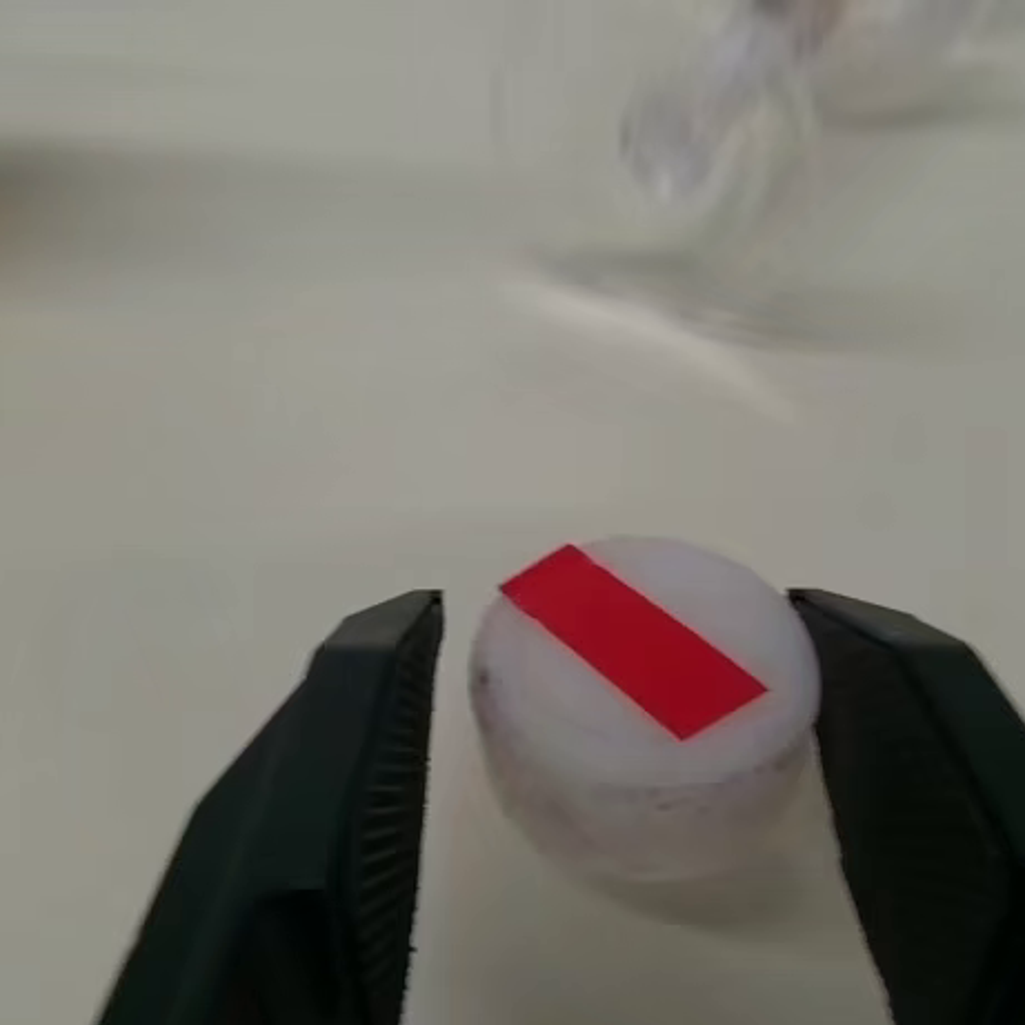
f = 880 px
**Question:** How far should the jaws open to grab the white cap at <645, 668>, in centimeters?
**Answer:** about 3.4 cm

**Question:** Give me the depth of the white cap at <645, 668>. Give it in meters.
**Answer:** about 0.086 m

